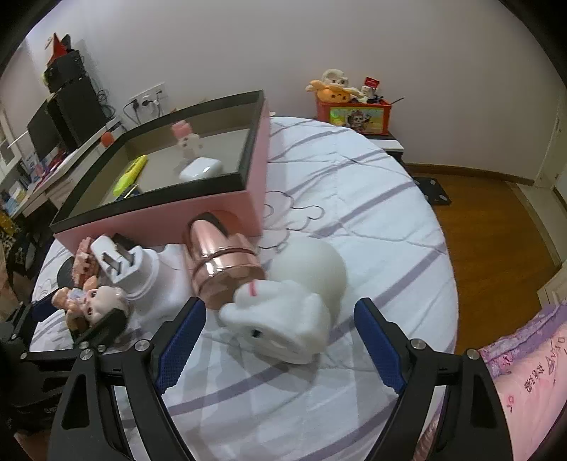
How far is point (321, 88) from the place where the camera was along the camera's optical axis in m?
0.716

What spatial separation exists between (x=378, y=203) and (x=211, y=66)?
1.103 meters

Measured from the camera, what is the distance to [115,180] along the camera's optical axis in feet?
0.942

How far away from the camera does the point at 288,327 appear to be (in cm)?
8.1

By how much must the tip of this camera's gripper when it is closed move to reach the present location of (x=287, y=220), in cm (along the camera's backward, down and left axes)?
(-4.6, -5.5, -0.5)

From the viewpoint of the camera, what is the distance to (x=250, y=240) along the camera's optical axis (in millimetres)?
170

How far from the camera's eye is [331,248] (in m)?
0.112

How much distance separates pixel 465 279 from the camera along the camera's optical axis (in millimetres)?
775

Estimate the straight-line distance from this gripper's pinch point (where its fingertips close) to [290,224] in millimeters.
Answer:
68

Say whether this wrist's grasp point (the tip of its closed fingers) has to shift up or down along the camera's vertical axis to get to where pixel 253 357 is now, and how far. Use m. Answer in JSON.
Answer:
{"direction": "down", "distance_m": 0.030}

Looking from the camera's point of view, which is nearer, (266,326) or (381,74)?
(266,326)

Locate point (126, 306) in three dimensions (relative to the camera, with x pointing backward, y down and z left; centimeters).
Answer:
(-14.1, 5.2, 12.5)

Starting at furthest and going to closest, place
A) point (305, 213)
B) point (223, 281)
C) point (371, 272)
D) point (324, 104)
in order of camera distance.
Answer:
1. point (324, 104)
2. point (305, 213)
3. point (371, 272)
4. point (223, 281)

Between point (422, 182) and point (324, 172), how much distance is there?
137.1cm

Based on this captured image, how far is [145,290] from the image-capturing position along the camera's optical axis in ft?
0.361

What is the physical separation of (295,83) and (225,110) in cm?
84.2

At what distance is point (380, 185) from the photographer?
0.613 ft

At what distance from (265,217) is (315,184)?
0.193 ft

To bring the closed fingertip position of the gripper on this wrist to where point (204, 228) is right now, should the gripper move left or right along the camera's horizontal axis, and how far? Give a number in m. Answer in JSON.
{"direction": "left", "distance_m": 0.049}

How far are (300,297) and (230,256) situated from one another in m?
0.047

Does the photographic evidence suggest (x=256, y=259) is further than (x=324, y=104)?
No

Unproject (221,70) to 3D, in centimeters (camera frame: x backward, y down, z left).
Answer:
(-79.4, -84.2, 28.5)

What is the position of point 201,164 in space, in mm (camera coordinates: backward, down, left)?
(-211, -84, 84)

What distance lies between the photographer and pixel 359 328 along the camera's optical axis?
102 mm

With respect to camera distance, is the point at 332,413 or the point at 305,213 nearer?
the point at 332,413

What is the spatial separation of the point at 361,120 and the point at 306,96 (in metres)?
0.330

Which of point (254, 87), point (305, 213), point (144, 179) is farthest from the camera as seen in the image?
point (254, 87)
